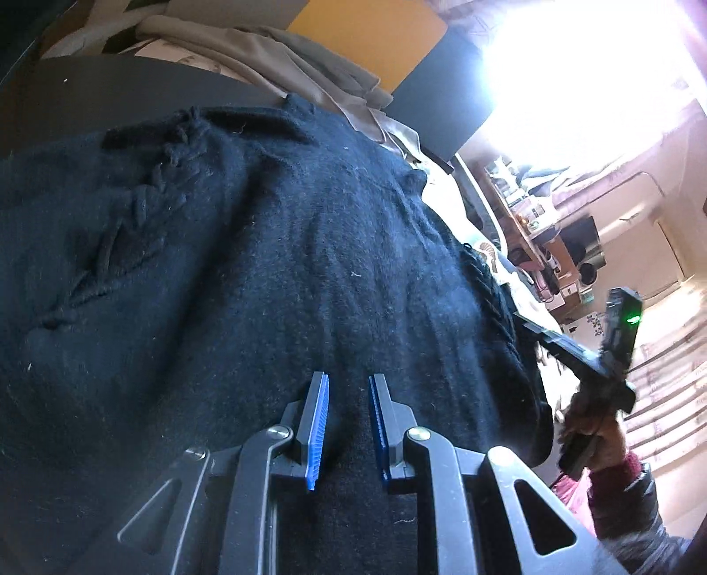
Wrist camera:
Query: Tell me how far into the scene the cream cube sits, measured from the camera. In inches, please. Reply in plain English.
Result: I can't find the cream cube in this picture.
Query: Check whether the distance from the camera to the cluttered shelf is below 100 inches. Write 1 for yes and 0 for no.
Result: 1
